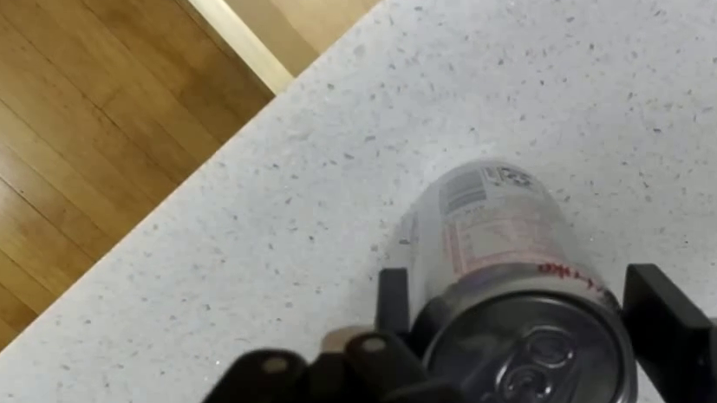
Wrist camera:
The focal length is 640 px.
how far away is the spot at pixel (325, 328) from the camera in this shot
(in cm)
From the viewpoint of this photo, the spot at pixel (325, 328) is 26.9 centimetres away.
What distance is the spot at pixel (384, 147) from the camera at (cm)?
Along the camera's viewing axis, the spot at pixel (384, 147) is 24.0 centimetres out.
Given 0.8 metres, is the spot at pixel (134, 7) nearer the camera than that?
no
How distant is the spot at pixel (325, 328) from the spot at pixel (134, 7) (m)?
From the spot at pixel (134, 7) to the spot at pixel (325, 328) it is 1.011 metres.
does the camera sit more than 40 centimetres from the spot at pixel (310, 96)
no
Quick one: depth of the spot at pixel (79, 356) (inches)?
The depth of the spot at pixel (79, 356) is 11.1 inches.
